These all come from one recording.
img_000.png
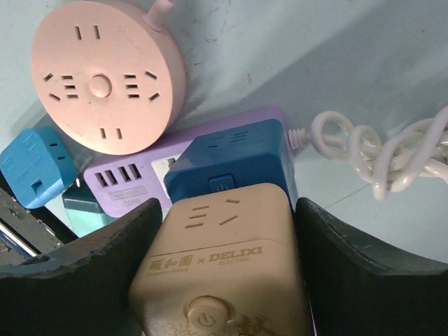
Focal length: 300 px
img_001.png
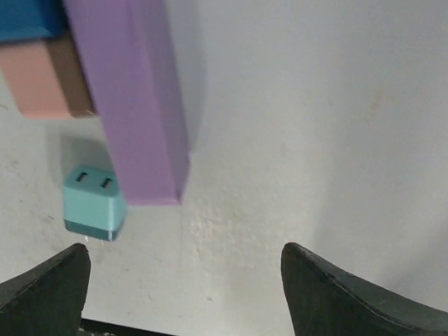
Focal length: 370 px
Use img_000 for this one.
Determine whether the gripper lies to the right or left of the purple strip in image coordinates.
right
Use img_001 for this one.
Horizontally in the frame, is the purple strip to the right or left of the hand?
left
